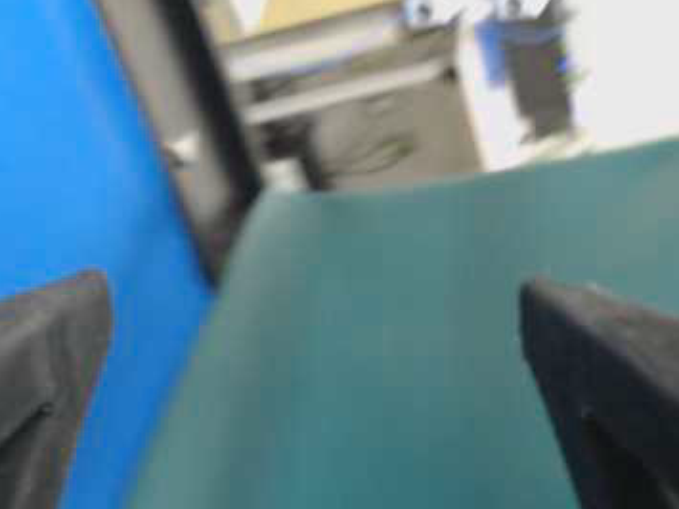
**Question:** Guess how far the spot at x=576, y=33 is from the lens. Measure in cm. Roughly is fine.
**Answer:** 258

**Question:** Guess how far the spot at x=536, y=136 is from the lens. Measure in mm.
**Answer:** 2556

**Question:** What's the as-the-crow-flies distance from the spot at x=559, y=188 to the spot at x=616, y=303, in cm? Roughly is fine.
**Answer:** 81

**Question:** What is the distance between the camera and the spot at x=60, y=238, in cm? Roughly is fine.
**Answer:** 70

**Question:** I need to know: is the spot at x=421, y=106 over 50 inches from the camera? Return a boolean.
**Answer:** True

